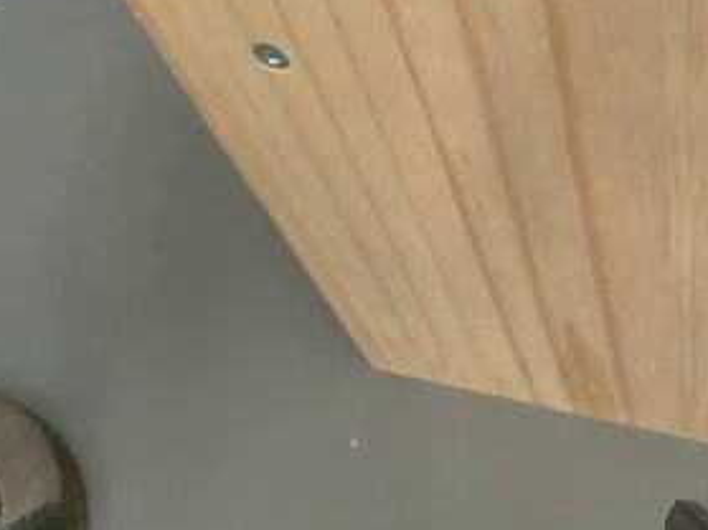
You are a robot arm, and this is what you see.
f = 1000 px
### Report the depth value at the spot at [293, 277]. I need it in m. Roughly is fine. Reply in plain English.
From the viewpoint of this photo, the spot at [293, 277] is 0.48 metres away.

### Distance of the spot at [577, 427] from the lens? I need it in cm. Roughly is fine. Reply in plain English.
The distance from the camera to the spot at [577, 427] is 40 centimetres.

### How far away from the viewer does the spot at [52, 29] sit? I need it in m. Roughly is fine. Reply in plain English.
The z-distance from the camera to the spot at [52, 29] is 0.63 metres.

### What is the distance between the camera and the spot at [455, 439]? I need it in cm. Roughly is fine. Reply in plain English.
In camera coordinates, the spot at [455, 439] has a depth of 41 centimetres.

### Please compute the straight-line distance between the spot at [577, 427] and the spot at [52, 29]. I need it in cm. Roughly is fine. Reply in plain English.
In the real scene, the spot at [577, 427] and the spot at [52, 29] are separated by 42 centimetres, point to point.

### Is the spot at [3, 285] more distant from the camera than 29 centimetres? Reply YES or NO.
YES

